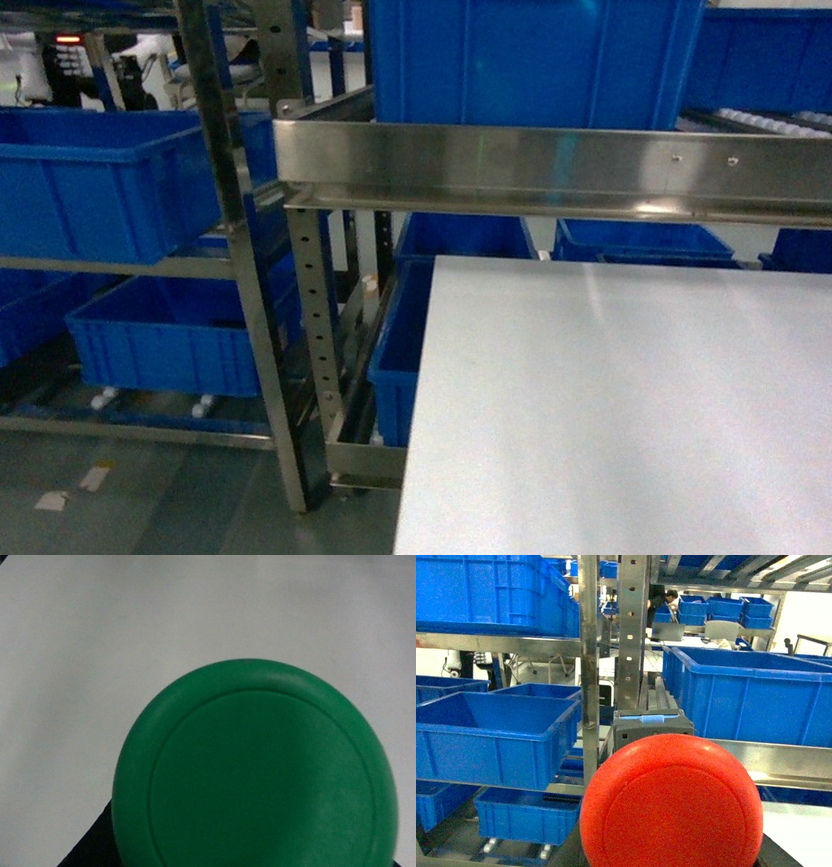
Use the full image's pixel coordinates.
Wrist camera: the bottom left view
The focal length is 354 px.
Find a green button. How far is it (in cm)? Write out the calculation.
Location: (256, 774)
Edge pixels: (116, 767), (390, 767)
Size in pixels = 390 - 116 = 274 px
Actual size: about 5.6 cm
Distance from the camera = focal length * actual size / size in pixels = 354 * 5.6 / 274 = 7.2 cm
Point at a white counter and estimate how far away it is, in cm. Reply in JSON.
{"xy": [69, 630], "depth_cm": 42.5}
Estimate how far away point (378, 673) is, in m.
0.374
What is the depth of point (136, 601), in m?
0.455
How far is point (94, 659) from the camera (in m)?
0.395
